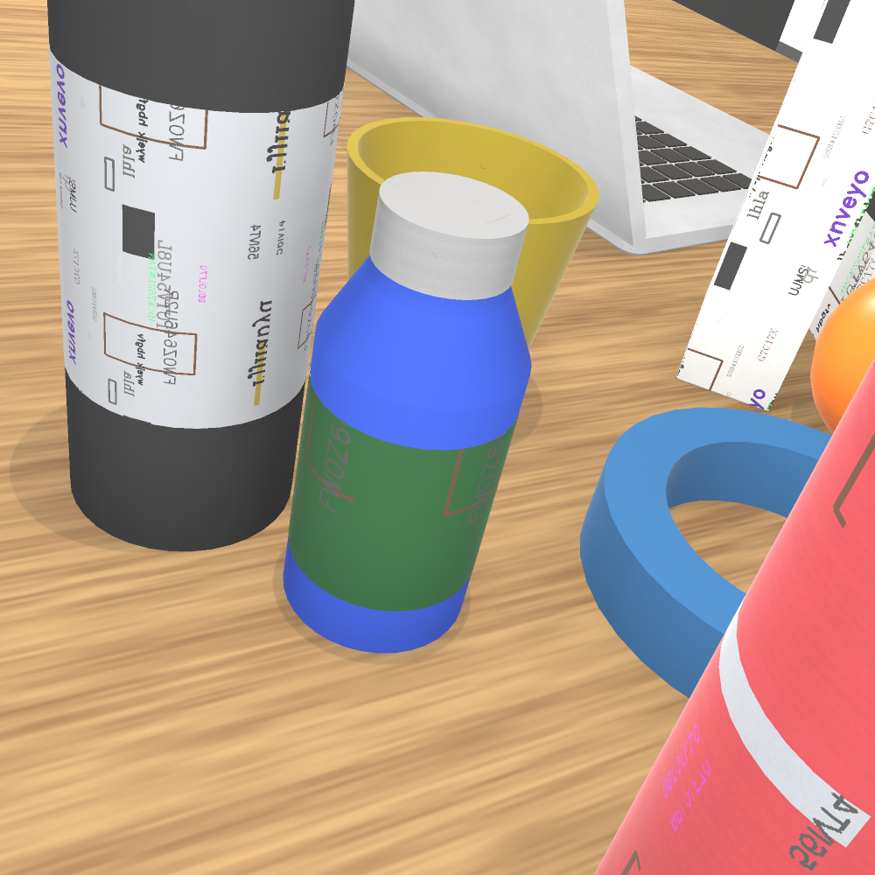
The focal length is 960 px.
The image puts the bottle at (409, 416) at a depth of 0.191 meters.
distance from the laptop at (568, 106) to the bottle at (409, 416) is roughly 0.268 meters
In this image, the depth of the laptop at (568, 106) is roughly 0.412 meters.
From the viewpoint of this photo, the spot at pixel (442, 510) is 0.208 meters away.
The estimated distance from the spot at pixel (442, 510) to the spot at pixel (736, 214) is 0.341 meters.
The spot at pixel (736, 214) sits 0.486 meters from the camera.
